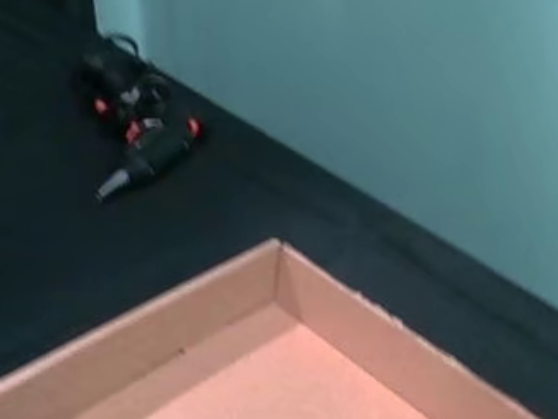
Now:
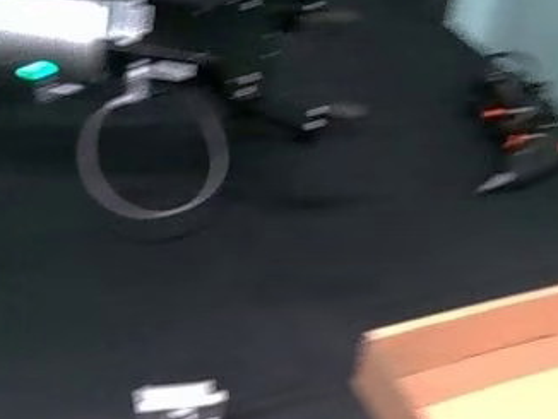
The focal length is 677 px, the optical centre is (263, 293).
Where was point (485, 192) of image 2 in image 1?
[106, 197]
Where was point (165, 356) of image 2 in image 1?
out of view
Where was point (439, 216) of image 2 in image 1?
[50, 238]
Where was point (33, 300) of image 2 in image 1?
out of view
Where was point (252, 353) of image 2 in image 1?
out of view
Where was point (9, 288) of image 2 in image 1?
out of view
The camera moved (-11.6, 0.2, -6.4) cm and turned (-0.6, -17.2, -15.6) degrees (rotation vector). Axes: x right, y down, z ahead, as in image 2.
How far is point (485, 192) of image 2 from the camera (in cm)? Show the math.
Same point in image 1: (106, 197)
Lens distortion: small
Corrected for the turn = (106, 197) rotated by (0.6, 17.2, 15.6) degrees = (341, 181)
Shift in x = 341 - 485 = -144 px
Pixels from centre = 341 - 263 = 78 px
Depth = (focal length * move right - pixels from centre * move ahead) / shift = (677 * (-11.6) - 78 * (-6.4)) / (-144) = (-7853.2 - (-499.2)) / (-144) = -7354 / (-144) = 51.1 cm
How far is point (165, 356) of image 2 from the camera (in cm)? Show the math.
Same point in image 1: out of view, so can't triangulate
Depth ~ 36.4 cm
